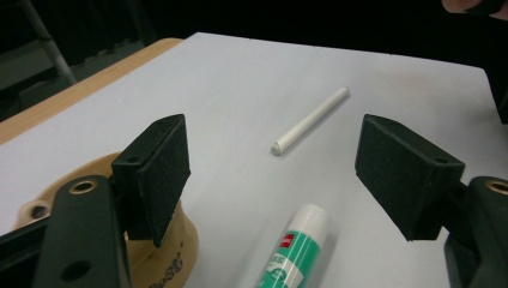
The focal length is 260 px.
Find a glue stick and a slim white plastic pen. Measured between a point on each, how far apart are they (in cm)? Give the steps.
Glue stick: pixel (286, 274), depth: about 15.3 cm
Slim white plastic pen: pixel (286, 141), depth: about 26.5 cm
Difference in the image plane: about 8.1 cm
Depth difference = 26.5 - 15.3 = 11.2 cm
Straight-line distance = sqrt(difference in the image plane^2 + depth difference^2) = sqrt(8.1^2 + 11.2^2) = 13.8 cm
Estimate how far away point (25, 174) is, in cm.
26.3
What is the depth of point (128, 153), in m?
0.076
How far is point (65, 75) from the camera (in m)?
1.515
